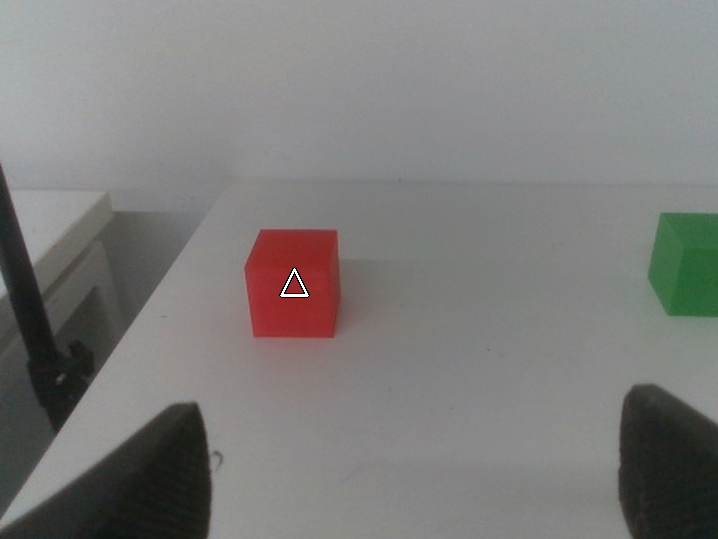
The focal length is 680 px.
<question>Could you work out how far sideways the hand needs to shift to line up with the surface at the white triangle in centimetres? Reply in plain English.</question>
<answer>6.6cm left or so.</answer>
